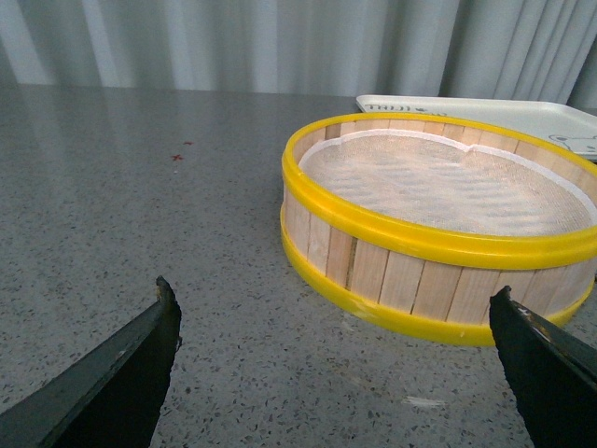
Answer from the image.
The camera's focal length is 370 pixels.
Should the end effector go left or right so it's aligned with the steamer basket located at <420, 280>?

Right

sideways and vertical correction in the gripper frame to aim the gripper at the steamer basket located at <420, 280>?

0.052 m to the right, 0.045 m down

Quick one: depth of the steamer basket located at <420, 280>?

Approximately 0.185 m

